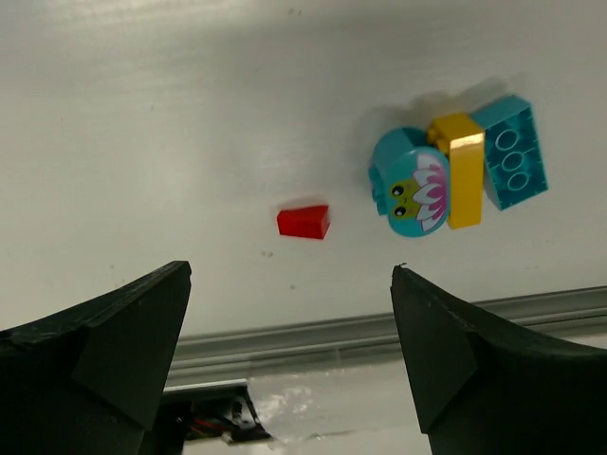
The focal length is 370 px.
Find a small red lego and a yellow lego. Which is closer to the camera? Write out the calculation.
Small red lego: pixel (306, 222), depth ≈ 24.8 cm
Yellow lego: pixel (456, 135), depth ≈ 20.4 cm
Depths: 20.4 < 24.8
Answer: yellow lego
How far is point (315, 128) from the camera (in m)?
0.22
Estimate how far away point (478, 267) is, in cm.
30.1
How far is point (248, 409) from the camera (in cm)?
39.9
